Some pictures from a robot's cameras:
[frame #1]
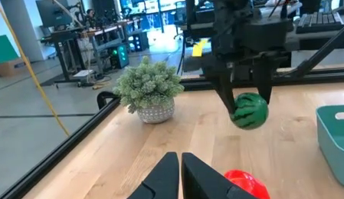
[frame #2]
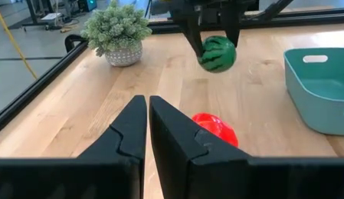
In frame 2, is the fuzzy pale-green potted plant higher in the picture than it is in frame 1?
yes
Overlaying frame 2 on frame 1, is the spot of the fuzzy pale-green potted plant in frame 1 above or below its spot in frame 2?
below
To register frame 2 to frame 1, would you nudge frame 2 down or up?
down
